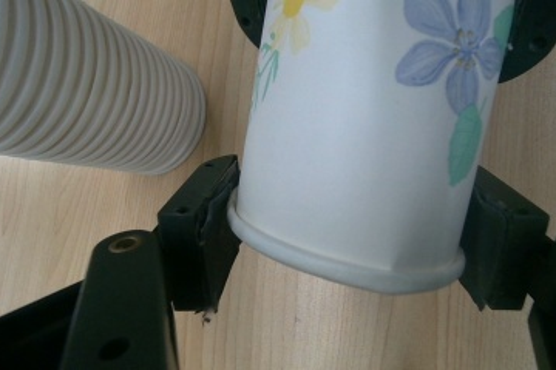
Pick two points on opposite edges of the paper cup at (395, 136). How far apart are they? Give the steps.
Physical size ≈ 4.5 cm
Edge pixels: (252, 109), (477, 152)
Size in pixels = √((477 - 252)² + (152 - 109)²) = 229 px
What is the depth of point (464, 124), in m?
0.06
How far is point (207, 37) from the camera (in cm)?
19.8
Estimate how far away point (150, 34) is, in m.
0.21
